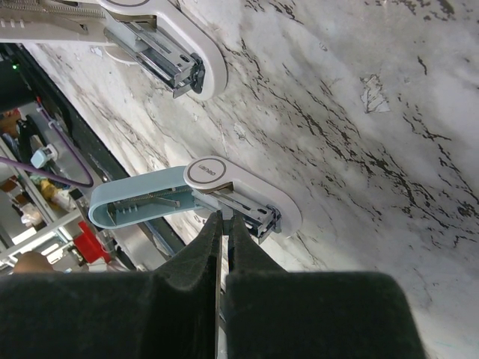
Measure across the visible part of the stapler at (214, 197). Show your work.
Real size ≈ 10.3 cm
Edge pixels: (98, 186), (296, 205)
Size in pixels = √((296 − 98)² + (205 − 186)²) = 199 px
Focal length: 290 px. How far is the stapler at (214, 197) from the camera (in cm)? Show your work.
Depth = focal length × real size ÷ size in pixels = 290 × 10.3 ÷ 199 = 15.0 cm
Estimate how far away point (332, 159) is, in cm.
11.0
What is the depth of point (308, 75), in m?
0.10
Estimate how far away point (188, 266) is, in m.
0.08
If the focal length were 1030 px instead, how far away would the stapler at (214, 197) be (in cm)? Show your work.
Depth = focal length × real size ÷ size in pixels = 1030 × 10.3 ÷ 199 = 53.3 cm
